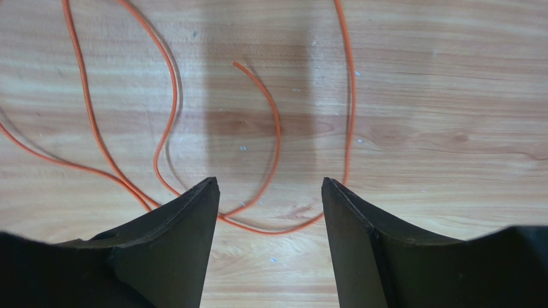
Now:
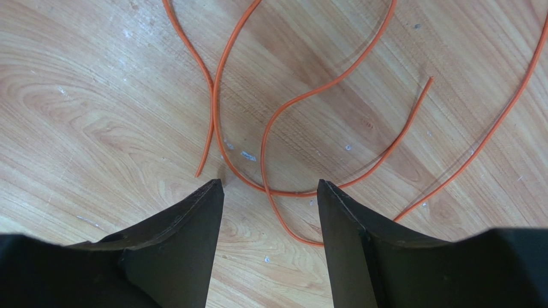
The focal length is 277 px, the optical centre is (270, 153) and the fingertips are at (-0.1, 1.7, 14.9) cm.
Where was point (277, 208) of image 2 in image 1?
[239, 224]
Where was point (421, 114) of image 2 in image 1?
[270, 82]
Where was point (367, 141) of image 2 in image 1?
[252, 133]
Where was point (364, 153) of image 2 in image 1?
[260, 142]
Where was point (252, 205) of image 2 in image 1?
[221, 230]
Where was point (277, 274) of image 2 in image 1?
[293, 265]
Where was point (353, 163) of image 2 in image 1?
[259, 155]
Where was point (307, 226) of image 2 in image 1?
[275, 219]
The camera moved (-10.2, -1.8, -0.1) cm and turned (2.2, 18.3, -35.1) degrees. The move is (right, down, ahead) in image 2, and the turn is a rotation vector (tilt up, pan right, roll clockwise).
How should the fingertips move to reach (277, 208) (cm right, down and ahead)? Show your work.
Same point in image 1: (239, 224)
Lens distortion: small
Corrected for the turn = (239, 224) rotated by (-2.2, -18.3, 35.1) degrees = (103, 180)
Shift in x = 103 - 277 = -174 px
Pixels from centre = 103 - 270 = -167 px
Depth = (focal length * move right - pixels from centre * move ahead) / shift = (277 * (-10.2) - (-167) * (-0.1)) / (-174) = (-2825.4 - 16.7) / (-174) = -2842.1 / (-174) = 16.3 cm
Right of the camera = (x - centre x) * depth / focal length = (277 - 270) * 16.3 / 277 = 0.4 cm
Down from the camera = (y - centre y) * depth / focal length = (208 - 153) * 16.3 / 277 = 3.2 cm
From the fingertips = (right, down, depth) - fingertips = (0.4, 3.2, 16.3) - (-0.1, 1.7, 14.9) = (0.5, 1.5, 1.4) cm
Would the fingertips close on that exact spot? no
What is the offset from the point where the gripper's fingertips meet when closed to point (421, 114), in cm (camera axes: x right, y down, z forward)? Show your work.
Same point in image 1: (270, 82)
Lens distortion: small
Corrected for the turn = (270, 82) rotated by (-2.2, -18.3, 35.1) degrees = (224, 77)
Shift in x = 224 - 421 = -197 px
Pixels from centre = 224 - 270 = -46 px
Depth = (focal length * move right - pixels from centre * move ahead) / shift = (277 * (-10.2) - (-46) * (-0.1)) / (-197) = (-2825.4 - 4.6) / (-197) = -2830 / (-197) = 14.4 cm
Right of the camera = (x - centre x) * depth / focal length = (421 - 270) * 14.4 / 277 = 7.8 cm
Down from the camera = (y - centre y) * depth / focal length = (114 - 153) * 14.4 / 277 = -2.0 cm
From the fingertips = (right, down, depth) - fingertips = (7.8, -2.0, 14.4) - (-0.1, 1.7, 14.9) = (7.9, -3.7, -0.5) cm
Would the fingertips close on that exact spot? no
